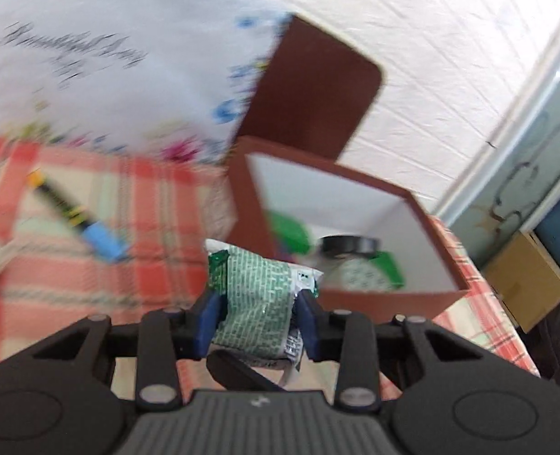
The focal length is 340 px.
how far between the point near (61,43) and the marker near (77,214)

19.3 cm

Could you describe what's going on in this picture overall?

A black two-fingered gripper is holding a crumpled green and white item above a surface covered in red and white checked cloth. Beyond it is a brown box with a pale interior and a few green and black things inside, and a slim multicoloured item lies off to the left. White material with a blue pattern fills the background, and part of a tan box shows at the right.

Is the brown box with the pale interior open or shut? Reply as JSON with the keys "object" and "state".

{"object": "brown box", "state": "open"}

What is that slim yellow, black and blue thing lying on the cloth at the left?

It looks like a marker or a similar pen-shaped item.

Checking: how far is the point near (349,246) from my camera right now?

39.0 cm

